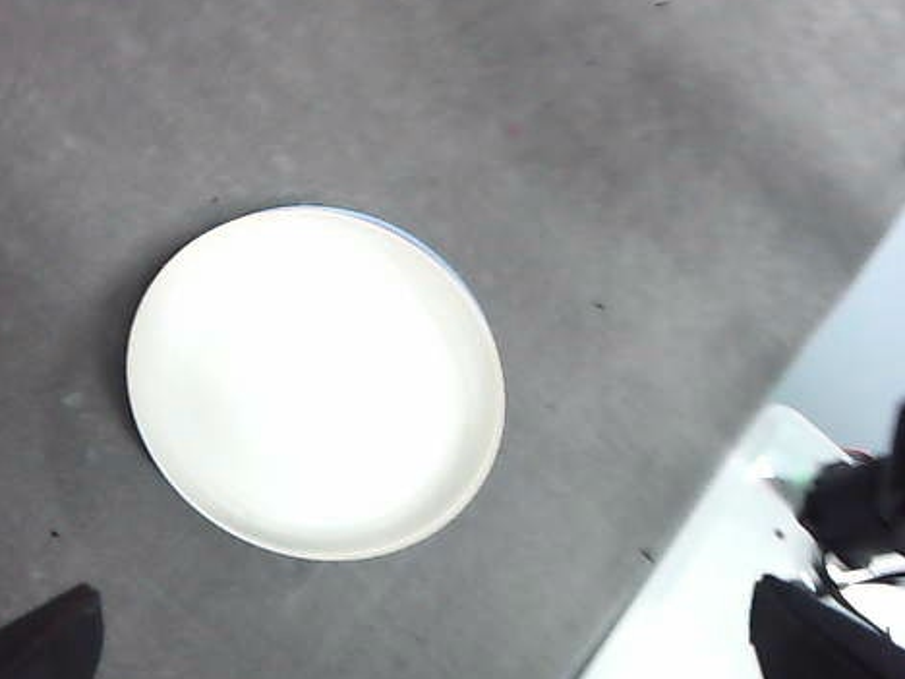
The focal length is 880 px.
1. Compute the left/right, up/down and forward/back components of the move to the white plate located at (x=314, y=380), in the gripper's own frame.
left 6.7 centimetres, down 9.5 centimetres, forward 36.0 centimetres
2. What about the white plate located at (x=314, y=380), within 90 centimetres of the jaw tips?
yep
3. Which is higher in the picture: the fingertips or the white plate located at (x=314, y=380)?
the white plate located at (x=314, y=380)
